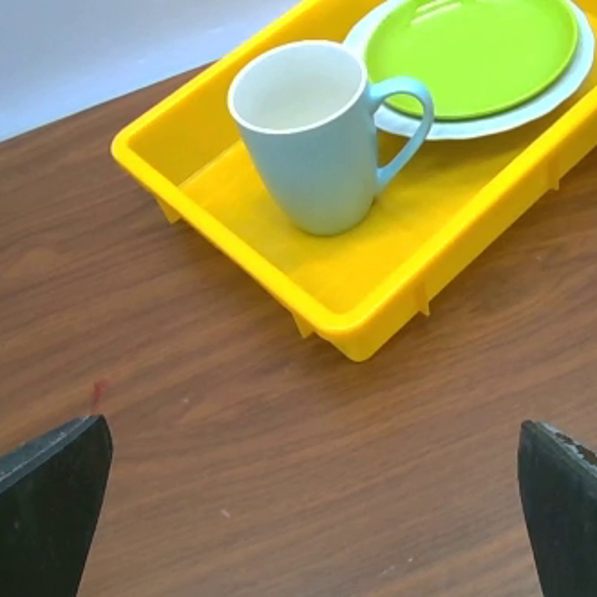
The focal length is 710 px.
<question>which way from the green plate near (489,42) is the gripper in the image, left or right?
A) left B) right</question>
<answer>A</answer>
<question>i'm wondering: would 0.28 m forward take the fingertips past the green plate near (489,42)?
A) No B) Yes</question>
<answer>A</answer>
